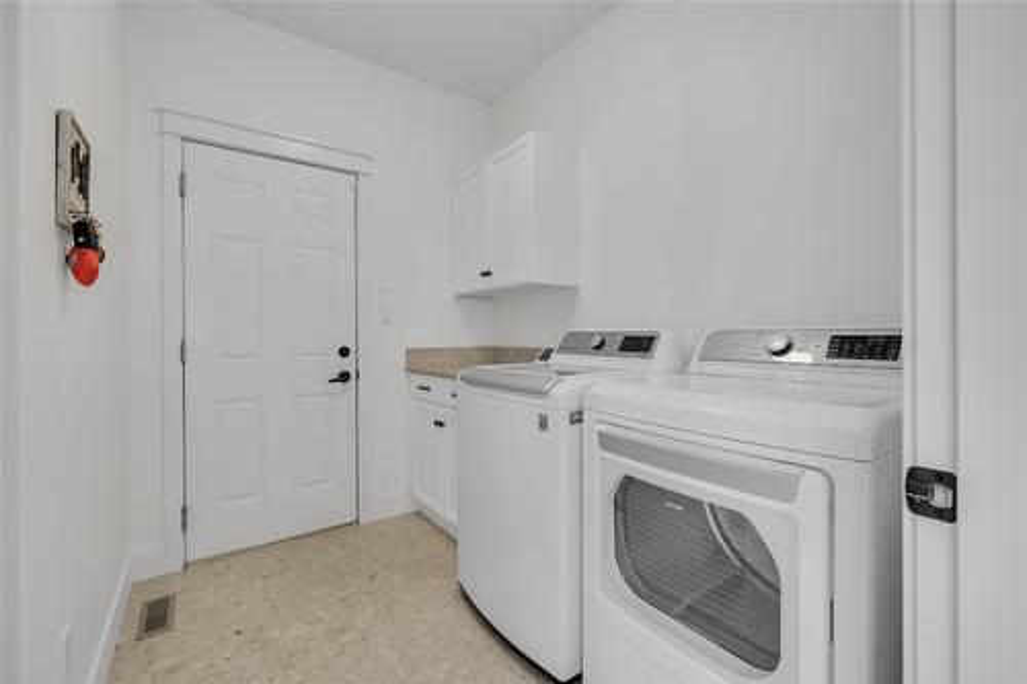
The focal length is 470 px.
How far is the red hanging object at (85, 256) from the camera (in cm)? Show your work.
Edge pixels: (93, 217), (80, 286)
True size ≈ 16.6 cm
Size in the image = √((93 - 80)² + (286 - 217)²) = 70 px
Distance from the camera = focal length × true size / size in the image = 470 × 16.6 / 70 = 111.5 cm
